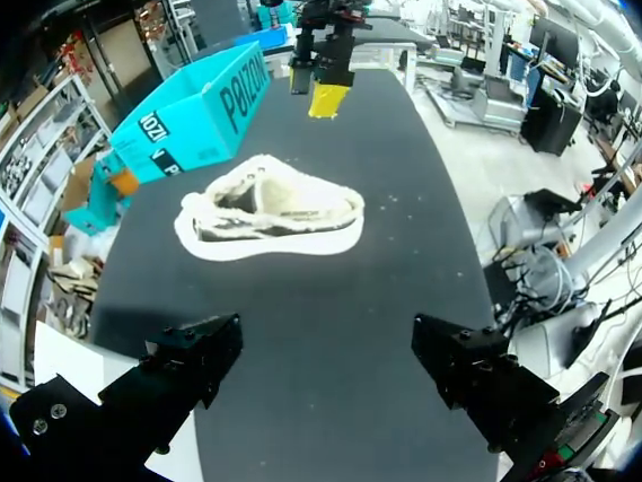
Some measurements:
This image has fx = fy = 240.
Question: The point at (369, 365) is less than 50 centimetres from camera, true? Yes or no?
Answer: yes

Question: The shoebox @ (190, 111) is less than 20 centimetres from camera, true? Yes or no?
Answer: no

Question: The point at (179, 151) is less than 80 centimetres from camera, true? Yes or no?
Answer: yes

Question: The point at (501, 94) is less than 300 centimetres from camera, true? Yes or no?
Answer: yes

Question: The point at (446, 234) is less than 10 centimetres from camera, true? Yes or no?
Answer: no

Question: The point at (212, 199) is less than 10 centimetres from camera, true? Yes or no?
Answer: no

